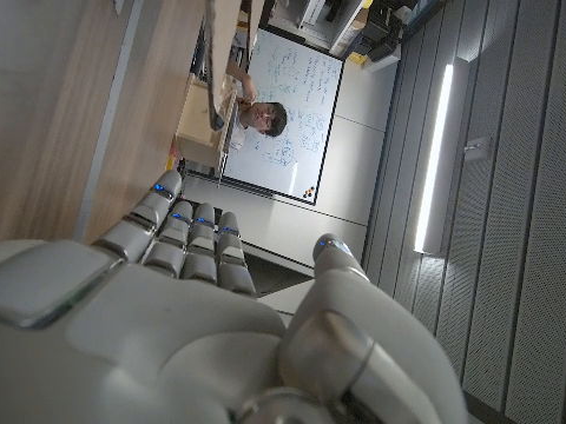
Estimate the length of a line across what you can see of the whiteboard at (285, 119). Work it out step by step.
Physical size ~ 114.4 cm
Endpoints: (269, 190), (303, 45)
Size in pixels = sqrt((303 - 269)**2 + (190 - 45)**2) = 149 px
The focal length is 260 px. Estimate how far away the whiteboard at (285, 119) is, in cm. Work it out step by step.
Depth = focal length * physical size / size in pixels = 260 * 114.4 / 149 = 199.6 cm
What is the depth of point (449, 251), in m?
1.613
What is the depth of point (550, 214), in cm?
118.1
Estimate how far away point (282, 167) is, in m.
2.065
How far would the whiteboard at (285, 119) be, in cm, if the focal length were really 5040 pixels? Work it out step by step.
Depth = focal length * physical size / size in pixels = 5040 * 114.4 / 149 = 3869.6 cm
